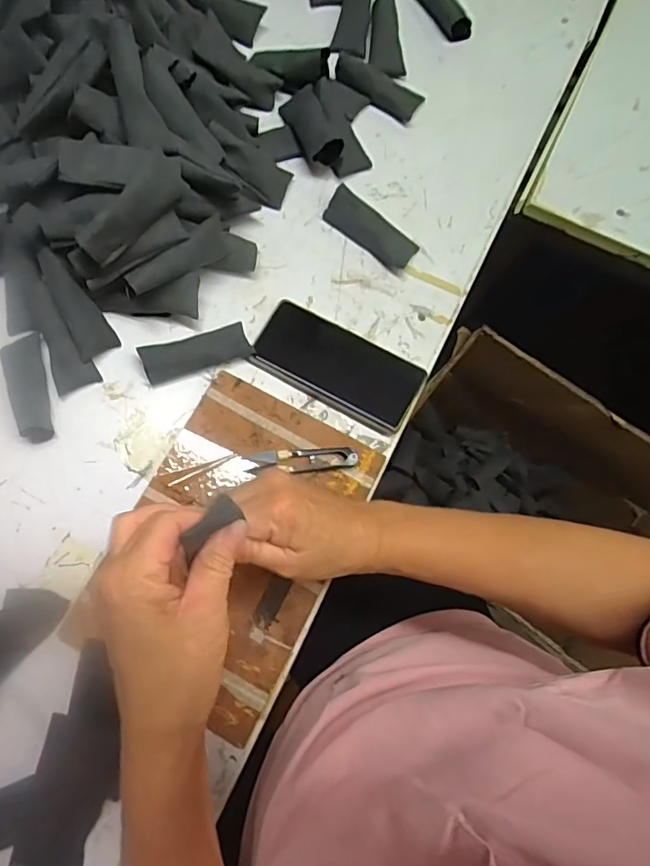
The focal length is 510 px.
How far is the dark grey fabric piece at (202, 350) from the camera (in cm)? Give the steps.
Opposite edges: (142, 367), (248, 341)
True size across the view ≈ 10.5 cm
Size in pixels = √((248 − 142)² + (367 − 341)²) = 109 px
Distance from the camera = focal length × true size / size in pixels = 510 × 10.5 / 109 = 49.1 cm
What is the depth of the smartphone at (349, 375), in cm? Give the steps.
Opposite edges: (262, 328), (411, 406)
True size across the view ≈ 16.0 cm
Size in pixels = √((411 − 262)² + (406 − 328)²) = 168 px
Distance from the camera = focal length × true size / size in pixels = 510 × 16.0 / 168 = 48.6 cm
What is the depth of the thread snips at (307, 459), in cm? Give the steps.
Opposite edges: (245, 461), (358, 454)
True size across the view ≈ 10.2 cm
Size in pixels = √((358 − 245)² + (461 − 454)²) = 113 px
Distance from the camera = focal length × true size / size in pixels = 510 × 10.2 / 113 = 46.0 cm
